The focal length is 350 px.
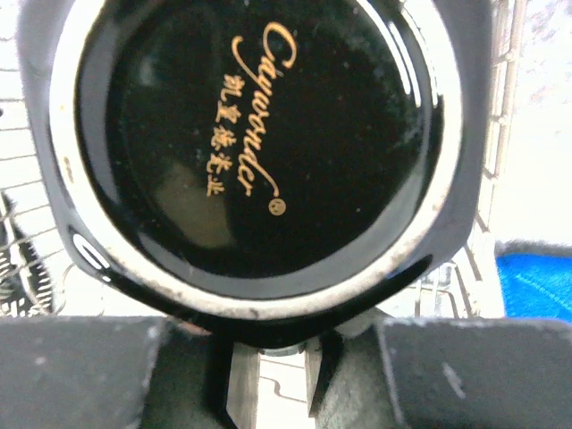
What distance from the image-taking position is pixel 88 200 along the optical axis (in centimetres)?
6.6

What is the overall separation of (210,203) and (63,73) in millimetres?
34

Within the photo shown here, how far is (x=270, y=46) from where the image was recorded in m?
0.064

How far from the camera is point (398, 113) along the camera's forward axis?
0.066 meters

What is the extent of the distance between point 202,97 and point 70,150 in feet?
0.086

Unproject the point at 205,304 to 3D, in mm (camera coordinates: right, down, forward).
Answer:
(-16, 18, 70)

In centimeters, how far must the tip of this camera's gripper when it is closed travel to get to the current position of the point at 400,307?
20.8

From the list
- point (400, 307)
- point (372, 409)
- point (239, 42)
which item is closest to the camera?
point (372, 409)

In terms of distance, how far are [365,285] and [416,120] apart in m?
0.034

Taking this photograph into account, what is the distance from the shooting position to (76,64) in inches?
2.36

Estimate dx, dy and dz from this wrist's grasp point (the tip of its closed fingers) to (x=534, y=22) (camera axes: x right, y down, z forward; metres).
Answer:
(0.162, -0.141, 0.073)

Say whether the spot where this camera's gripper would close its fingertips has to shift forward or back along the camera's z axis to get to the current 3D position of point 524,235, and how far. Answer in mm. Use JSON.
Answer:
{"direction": "forward", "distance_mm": 116}

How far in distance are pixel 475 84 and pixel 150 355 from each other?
68 millimetres

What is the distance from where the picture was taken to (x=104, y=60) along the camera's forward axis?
0.200ft

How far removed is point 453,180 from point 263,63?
43mm

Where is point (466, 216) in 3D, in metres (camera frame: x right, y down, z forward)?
(0.037, 0.000, 0.072)

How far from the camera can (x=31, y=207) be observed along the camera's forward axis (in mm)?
442

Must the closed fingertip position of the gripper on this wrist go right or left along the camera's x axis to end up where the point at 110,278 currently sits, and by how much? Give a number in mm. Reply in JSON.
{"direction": "left", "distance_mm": 33}

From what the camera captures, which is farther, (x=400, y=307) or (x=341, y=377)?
(x=400, y=307)

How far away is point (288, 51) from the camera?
65 mm

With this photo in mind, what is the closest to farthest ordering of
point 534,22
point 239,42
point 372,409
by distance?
1. point 372,409
2. point 239,42
3. point 534,22

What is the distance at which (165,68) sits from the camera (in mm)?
64

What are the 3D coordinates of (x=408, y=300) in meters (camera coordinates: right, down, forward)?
(0.110, 0.076, 0.310)

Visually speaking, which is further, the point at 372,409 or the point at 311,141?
the point at 311,141

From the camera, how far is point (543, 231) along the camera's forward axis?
0.853 ft

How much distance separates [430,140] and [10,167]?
52.4 cm
